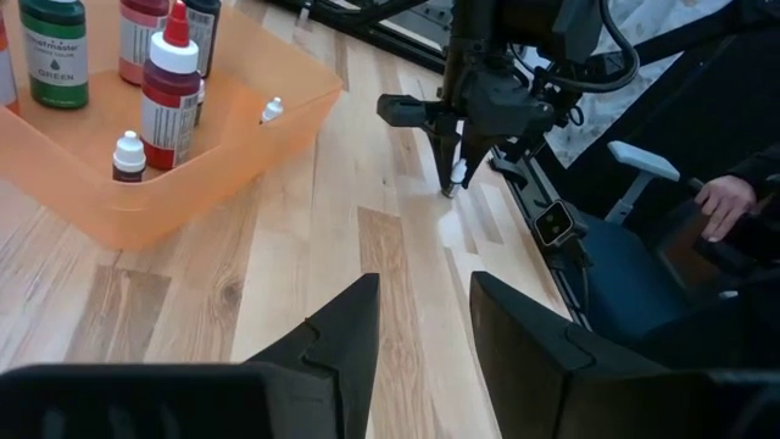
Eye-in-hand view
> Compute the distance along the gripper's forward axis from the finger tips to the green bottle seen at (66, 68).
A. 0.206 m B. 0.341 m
A. 0.206 m
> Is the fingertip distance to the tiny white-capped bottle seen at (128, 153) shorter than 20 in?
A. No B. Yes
B. Yes
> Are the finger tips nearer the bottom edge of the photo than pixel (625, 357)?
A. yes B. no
B. no
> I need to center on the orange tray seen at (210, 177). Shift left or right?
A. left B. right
A. left
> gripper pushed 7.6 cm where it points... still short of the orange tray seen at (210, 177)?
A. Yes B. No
A. Yes
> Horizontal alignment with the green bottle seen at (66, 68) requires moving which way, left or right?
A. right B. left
B. left
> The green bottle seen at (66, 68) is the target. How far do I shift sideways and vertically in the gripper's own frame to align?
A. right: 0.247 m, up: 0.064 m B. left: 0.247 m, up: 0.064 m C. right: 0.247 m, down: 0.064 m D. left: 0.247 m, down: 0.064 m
B. left: 0.247 m, up: 0.064 m
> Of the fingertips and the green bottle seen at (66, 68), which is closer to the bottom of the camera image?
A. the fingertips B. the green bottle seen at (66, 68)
A. the fingertips
